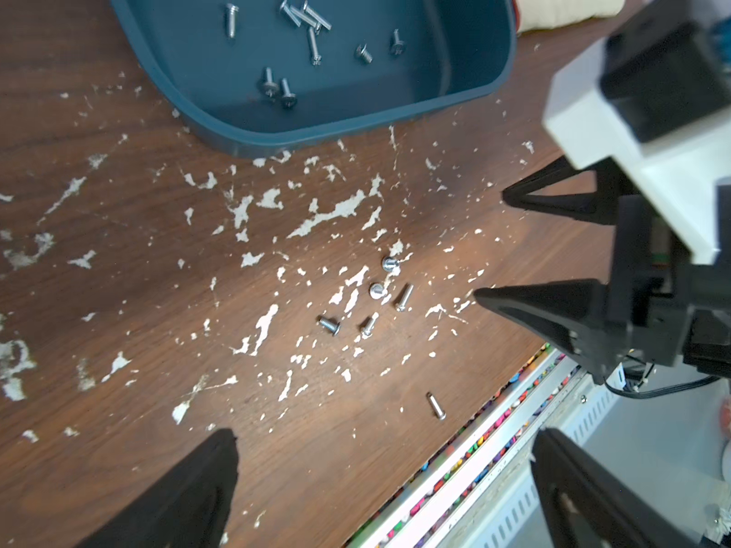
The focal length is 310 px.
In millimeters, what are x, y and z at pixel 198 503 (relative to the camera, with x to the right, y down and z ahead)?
(-41, 54, 79)

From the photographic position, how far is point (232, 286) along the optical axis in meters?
0.21

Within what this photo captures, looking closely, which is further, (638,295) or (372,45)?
(372,45)

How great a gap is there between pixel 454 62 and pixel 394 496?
0.35 meters

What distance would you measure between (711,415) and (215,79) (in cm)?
87.5

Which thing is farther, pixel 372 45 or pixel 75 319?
pixel 372 45

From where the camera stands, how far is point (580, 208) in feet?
0.67

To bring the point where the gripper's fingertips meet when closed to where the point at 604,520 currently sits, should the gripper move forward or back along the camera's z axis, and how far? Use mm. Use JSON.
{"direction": "back", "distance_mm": 31}

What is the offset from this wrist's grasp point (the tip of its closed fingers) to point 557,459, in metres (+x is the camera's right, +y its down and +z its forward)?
(0.047, -0.002, -0.015)

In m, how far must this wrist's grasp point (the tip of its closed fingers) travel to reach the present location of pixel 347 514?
0.20

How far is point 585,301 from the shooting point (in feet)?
0.43

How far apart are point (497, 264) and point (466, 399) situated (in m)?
0.13

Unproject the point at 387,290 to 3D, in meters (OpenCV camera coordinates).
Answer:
(0.019, 0.013, 0.254)

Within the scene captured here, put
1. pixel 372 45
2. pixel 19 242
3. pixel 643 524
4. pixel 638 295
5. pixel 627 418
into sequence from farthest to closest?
pixel 627 418
pixel 372 45
pixel 19 242
pixel 638 295
pixel 643 524

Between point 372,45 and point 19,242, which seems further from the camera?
point 372,45

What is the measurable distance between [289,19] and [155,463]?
28.2 cm

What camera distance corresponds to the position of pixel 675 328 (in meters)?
0.12

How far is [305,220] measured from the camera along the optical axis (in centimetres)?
22.5

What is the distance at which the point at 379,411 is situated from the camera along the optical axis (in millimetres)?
253

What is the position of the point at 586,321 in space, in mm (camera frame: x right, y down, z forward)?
(96, 19, 128)

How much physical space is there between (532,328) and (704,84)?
12.2 cm

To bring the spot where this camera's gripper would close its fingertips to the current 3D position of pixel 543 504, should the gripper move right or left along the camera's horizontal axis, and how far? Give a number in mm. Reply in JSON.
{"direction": "right", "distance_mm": 47}

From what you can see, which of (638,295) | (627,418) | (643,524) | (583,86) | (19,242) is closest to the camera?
(643,524)

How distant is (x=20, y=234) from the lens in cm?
16.6

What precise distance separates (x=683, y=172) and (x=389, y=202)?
0.18 metres

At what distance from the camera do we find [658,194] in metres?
0.10

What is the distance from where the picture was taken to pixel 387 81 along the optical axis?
0.812 feet
